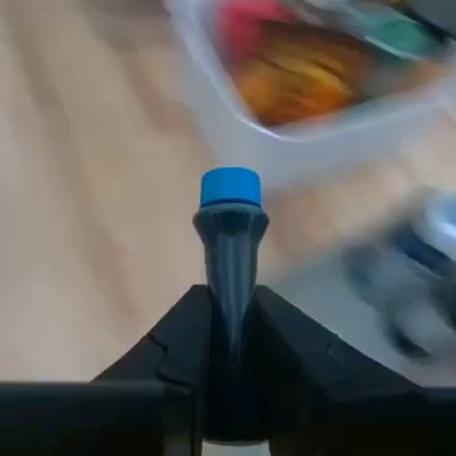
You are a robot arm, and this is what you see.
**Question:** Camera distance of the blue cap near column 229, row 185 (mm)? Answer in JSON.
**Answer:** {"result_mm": 109}

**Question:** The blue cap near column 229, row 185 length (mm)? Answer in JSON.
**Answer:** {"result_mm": 15}

